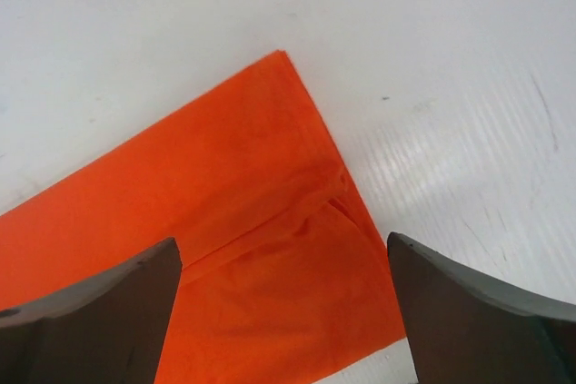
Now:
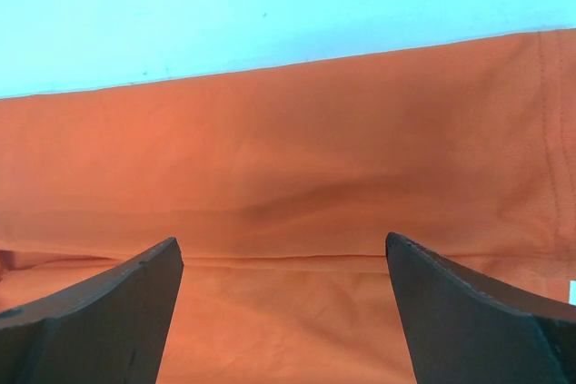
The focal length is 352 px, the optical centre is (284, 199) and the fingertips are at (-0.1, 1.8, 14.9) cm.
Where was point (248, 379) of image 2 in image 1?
out of view
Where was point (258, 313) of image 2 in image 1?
[177, 342]
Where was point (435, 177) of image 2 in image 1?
[246, 175]
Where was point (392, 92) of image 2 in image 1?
[194, 133]
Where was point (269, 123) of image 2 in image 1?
[123, 193]
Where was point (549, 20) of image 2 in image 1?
[262, 52]
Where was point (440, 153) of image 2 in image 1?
[241, 159]
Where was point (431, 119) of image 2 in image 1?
[225, 140]
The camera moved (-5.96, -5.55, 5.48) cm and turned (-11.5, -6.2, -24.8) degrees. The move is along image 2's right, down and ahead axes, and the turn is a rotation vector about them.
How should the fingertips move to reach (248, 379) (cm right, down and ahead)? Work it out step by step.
Same point in image 1: out of view, so can't triangulate
Estimated depth ≈ 22.9 cm
Right of the camera ≈ -2.3 cm
Down from the camera ≈ 11.9 cm
Offset = (right, down, depth) − fingertips = (-2.3, 11.9, 22.9) − (-0.1, 1.8, 14.9) = (-2.2, 10.1, 8.0) cm
Would the fingertips close on that exact spot? no
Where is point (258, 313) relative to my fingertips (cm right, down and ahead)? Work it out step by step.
Same point in image 1: (177, 342)
Lens distortion: small
Without the rotation = (177, 342) rotated by (11.5, 6.2, 24.8) degrees = (189, 219)
Shift in y = 219 − 313 = -94 px
Pixels from centre = 219 − 199 = 20 px
Depth = (focal length × move down − pixels from centre × move ahead) ÷ shift = (352 × (-5.55) − 20 × 5.48) ÷ (-94) = (-1953.6 − 109.6) ÷ (-94) = -2063.2 ÷ (-94) = 21.9 cm
Right of the camera = (x − centre x) × depth ÷ focal length = (258 − 284) × 21.9 ÷ 352 = -1.6 cm
Down from the camera = (y − centre y) × depth ÷ focal length = (313 − 199) × 21.9 ÷ 352 = 7.1 cm
Offset = (right, down, depth) − fingertips = (-1.6, 7.1, 21.9) − (-0.1, 1.8, 14.9) = (-1.5, 5.3, 7.0) cm
Would the fingertips close on that exact spot? no
